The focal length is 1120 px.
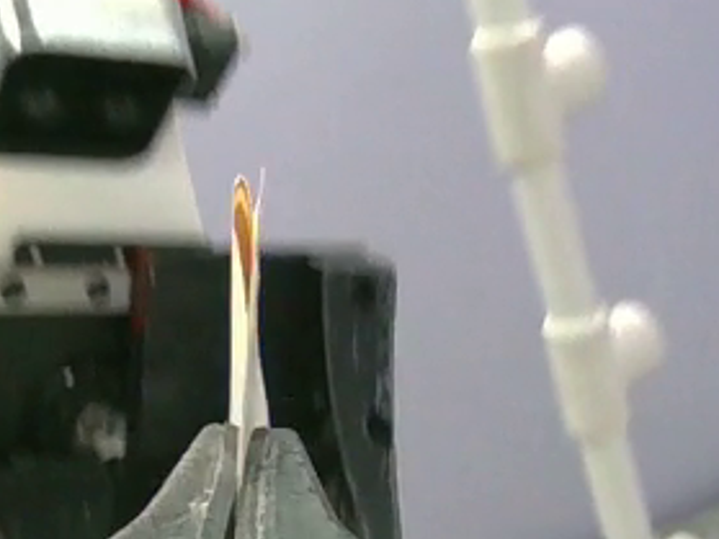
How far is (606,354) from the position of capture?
57.3 centimetres

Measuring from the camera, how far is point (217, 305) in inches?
10.52

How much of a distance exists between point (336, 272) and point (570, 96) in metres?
0.309

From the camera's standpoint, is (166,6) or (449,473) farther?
(449,473)

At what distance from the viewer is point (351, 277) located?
0.271m

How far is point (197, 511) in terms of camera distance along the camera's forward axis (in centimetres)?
10.8

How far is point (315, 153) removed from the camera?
0.820 meters

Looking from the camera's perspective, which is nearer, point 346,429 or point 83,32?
point 83,32

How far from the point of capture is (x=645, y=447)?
971 mm

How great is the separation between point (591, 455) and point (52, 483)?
1.312ft

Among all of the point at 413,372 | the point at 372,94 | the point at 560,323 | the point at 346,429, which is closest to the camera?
the point at 346,429

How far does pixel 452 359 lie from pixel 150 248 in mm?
643

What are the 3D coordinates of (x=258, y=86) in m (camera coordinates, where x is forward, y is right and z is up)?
(0.800, -0.073, 0.130)

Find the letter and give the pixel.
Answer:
(243, 305)

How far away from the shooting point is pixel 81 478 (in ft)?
0.837

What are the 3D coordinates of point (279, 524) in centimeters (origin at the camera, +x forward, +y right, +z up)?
(10.4, -0.8, -2.4)

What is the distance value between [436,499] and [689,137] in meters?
0.355

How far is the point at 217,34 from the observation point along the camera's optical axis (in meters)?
0.250
